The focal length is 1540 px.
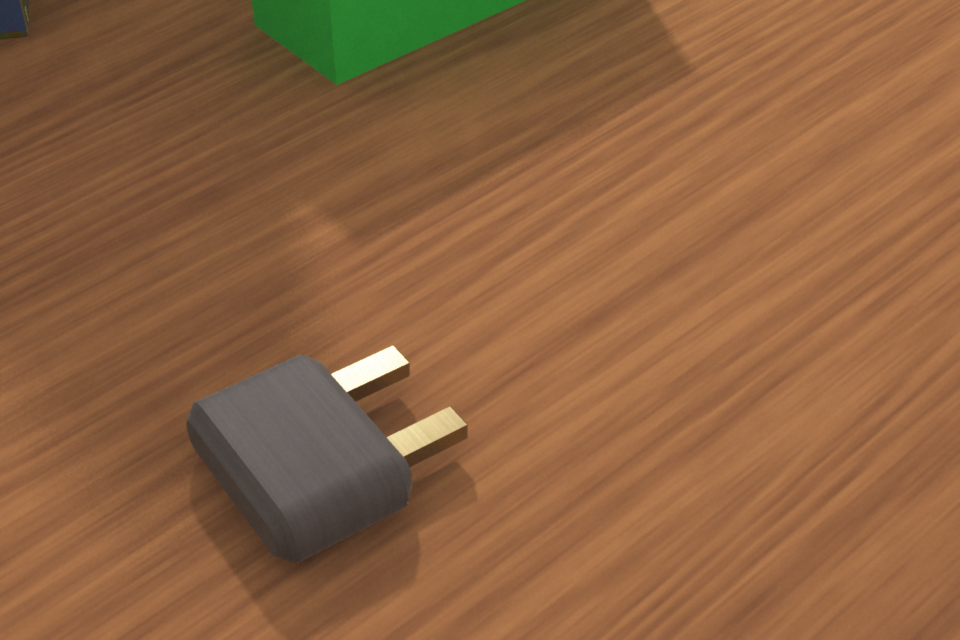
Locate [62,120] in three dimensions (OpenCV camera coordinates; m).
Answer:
(-0.110, -0.053, 0.406)

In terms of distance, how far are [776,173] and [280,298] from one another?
129 millimetres

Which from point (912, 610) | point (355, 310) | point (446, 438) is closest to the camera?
point (912, 610)

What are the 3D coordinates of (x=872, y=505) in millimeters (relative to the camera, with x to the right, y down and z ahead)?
(78, 37, 305)

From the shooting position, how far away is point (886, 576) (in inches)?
11.50

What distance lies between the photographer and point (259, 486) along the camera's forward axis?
0.958 feet

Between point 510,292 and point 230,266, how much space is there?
0.218 ft

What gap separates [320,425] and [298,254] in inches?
2.83

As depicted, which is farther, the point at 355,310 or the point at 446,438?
the point at 355,310

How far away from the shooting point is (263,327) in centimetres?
34.5

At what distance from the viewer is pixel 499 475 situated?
1.024 ft

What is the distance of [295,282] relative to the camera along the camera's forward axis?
0.36m

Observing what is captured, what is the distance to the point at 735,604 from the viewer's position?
11.32 inches

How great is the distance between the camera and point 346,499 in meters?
0.29

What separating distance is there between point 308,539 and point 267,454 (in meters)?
0.02

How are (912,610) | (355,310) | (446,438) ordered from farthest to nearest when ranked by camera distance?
(355,310) → (446,438) → (912,610)

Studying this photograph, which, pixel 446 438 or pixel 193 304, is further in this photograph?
pixel 193 304

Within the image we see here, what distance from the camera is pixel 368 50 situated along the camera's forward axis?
41.8cm

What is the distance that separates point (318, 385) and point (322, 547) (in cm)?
3.5

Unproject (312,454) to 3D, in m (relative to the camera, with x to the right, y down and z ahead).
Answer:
(-0.032, 0.026, 0.297)

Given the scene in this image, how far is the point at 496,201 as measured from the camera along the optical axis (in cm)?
37.9

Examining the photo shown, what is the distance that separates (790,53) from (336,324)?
0.16m
